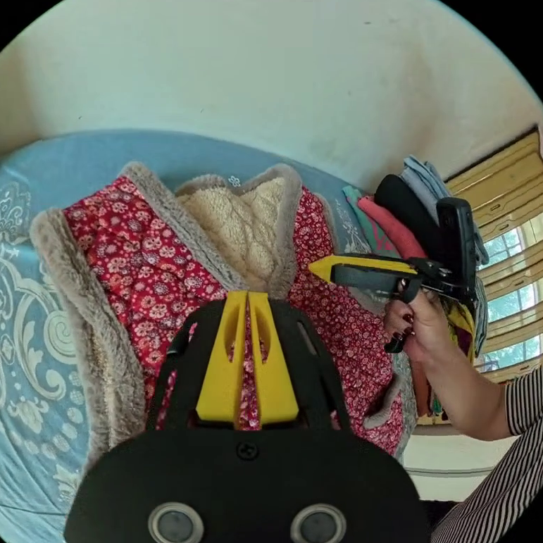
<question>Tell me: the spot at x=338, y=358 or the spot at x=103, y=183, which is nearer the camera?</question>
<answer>Should be the spot at x=103, y=183.</answer>
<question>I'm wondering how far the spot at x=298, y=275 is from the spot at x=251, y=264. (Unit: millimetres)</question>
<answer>Around 90 mm, point to point.</answer>
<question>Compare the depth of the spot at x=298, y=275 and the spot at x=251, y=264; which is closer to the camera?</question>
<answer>The spot at x=251, y=264 is the nearer one.</answer>
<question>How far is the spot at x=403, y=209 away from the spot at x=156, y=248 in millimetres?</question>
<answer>Estimated: 693 mm.</answer>
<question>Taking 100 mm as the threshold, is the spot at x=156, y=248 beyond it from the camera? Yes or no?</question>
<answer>Yes</answer>
